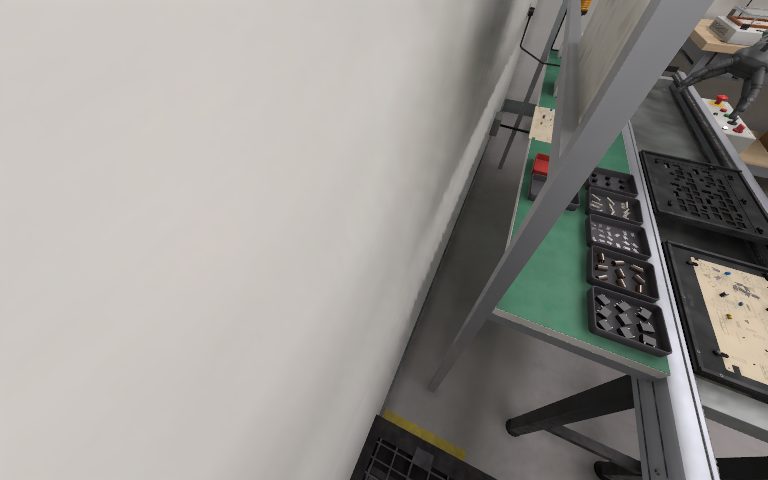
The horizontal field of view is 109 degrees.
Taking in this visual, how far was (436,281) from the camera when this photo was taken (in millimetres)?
1506

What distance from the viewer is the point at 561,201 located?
333mm

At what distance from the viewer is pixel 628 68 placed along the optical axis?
0.23 meters

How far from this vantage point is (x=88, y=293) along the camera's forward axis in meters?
0.06

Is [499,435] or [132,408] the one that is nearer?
[132,408]

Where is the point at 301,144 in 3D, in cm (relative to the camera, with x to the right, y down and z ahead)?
(-3.1, -3.6, 10.3)

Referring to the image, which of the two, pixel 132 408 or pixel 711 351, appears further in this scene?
pixel 711 351

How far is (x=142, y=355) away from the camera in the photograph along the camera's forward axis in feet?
0.24

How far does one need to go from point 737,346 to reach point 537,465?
811mm

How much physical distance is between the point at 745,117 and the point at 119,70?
364.0 centimetres

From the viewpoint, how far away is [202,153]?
69mm

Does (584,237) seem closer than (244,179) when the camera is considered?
No

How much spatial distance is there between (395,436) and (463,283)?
85.6 centimetres

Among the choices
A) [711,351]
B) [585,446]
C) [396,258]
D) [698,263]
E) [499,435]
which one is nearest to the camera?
[396,258]

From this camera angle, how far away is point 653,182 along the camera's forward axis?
81.8 cm

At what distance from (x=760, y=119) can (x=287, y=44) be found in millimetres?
3643

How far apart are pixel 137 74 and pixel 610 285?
72.1 cm

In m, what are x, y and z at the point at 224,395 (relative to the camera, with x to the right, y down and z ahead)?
(-0.064, 0.062, 0.110)

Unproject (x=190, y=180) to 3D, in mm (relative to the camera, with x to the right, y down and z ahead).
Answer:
(-48, -15, 68)

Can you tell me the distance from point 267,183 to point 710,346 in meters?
0.80

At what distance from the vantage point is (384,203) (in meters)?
0.22

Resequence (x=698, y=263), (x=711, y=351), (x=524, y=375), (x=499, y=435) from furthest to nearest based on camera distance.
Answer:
(x=524, y=375)
(x=499, y=435)
(x=698, y=263)
(x=711, y=351)

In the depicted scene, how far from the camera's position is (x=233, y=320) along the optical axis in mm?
100
